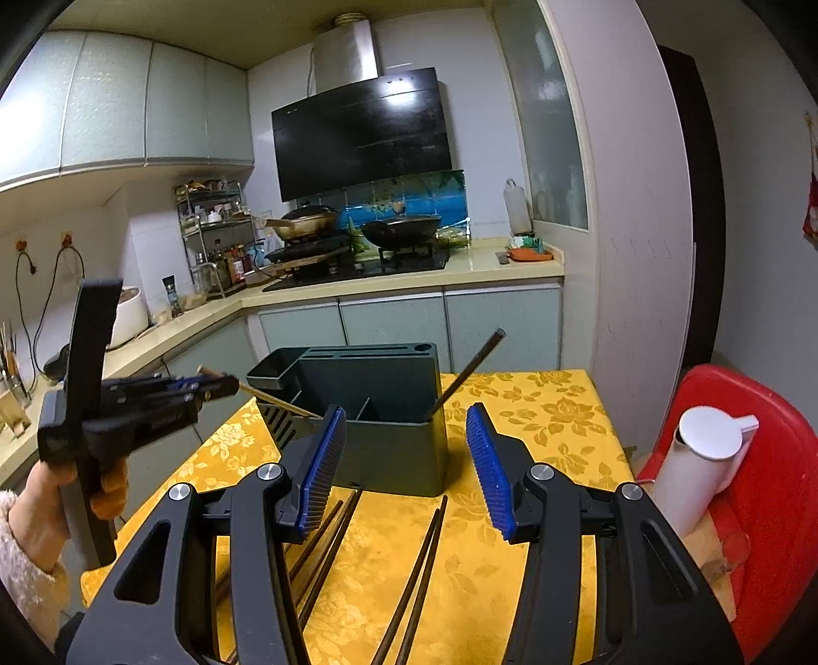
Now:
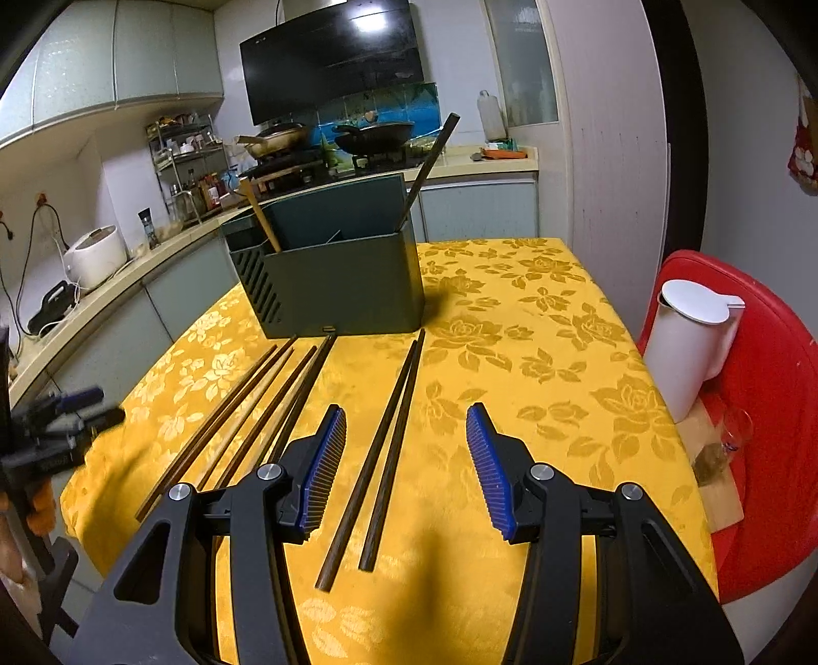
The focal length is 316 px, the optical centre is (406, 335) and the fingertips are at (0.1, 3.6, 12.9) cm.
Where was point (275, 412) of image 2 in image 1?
[304, 566]
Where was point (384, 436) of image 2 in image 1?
[406, 603]
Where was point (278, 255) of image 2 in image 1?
[306, 419]
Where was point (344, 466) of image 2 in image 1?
[369, 626]
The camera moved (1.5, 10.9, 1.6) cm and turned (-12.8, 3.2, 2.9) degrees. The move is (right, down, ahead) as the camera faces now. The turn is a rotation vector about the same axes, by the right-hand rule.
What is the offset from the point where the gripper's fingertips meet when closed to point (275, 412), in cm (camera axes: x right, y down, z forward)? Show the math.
Match in image 1: (304, 566)
Lens distortion: too large to triangulate
Depth by eye ≈ 27.4 cm
Right of the camera ≈ -12.4 cm
Down from the camera ≈ 7.3 cm
Offset = (right, down, depth) - fingertips = (-12.4, 7.3, 27.4) - (0.1, 3.6, 12.9) = (-12.5, 3.7, 14.5) cm
Is that point where the fingertips would close? no
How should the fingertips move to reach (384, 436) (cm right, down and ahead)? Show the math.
Match in image 1: (406, 603)
Lens distortion: too large to triangulate
Depth by eye ≈ 23.4 cm
Right of the camera ≈ -1.7 cm
Down from the camera ≈ 7.8 cm
Offset = (right, down, depth) - fingertips = (-1.7, 7.8, 23.4) - (0.1, 3.6, 12.9) = (-1.8, 4.2, 10.5) cm
Is that point where the fingertips would close? no
